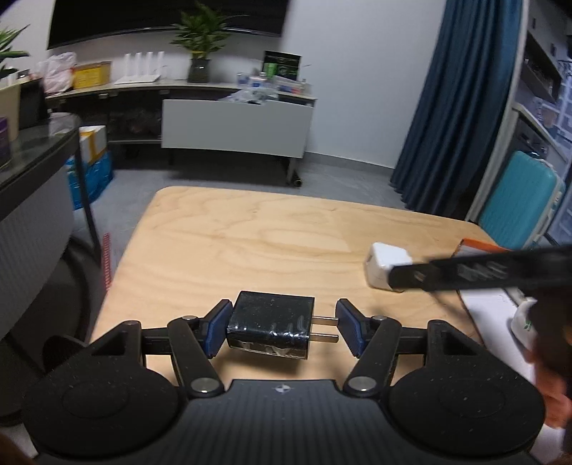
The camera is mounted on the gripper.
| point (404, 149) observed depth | 142.4cm |
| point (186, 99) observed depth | 91.2cm |
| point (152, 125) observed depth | 101.6cm |
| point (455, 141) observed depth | 104.4cm |
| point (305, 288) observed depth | 22.5cm |
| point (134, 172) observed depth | 111.2cm |
